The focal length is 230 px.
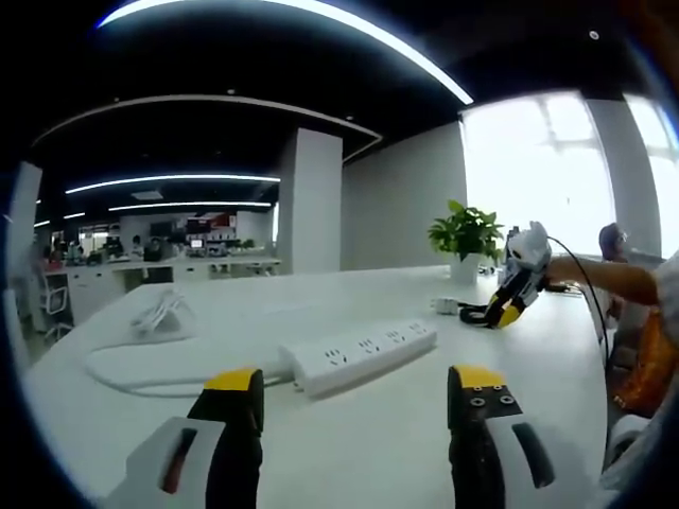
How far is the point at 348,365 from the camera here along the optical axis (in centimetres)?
21.8

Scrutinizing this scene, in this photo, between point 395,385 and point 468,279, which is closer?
point 395,385

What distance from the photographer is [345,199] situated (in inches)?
156.20

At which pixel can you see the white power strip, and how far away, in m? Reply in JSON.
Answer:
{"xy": [359, 357], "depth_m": 0.230}

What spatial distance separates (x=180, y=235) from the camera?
3814 millimetres

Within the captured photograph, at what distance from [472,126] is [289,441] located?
3056mm

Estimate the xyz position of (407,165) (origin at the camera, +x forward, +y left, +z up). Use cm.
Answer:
(283.9, -80.9, 142.8)

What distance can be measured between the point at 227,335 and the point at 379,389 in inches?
10.17

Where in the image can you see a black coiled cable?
(476, 313)

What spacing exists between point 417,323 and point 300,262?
2.976m

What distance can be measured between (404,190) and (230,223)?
12.183ft

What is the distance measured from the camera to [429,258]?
2702 mm

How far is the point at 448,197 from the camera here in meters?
2.414

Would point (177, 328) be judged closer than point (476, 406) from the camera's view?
No

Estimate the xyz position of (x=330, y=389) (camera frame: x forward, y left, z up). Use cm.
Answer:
(20.7, 2.0, -12.5)

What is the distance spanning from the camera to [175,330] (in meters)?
0.289

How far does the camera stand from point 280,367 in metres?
0.237

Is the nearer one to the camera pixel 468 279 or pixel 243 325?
pixel 243 325

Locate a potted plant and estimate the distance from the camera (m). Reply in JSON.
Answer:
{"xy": [465, 235], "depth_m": 0.882}

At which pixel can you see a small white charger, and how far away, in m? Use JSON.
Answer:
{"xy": [447, 306], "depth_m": 0.455}

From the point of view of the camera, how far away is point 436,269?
1336 mm
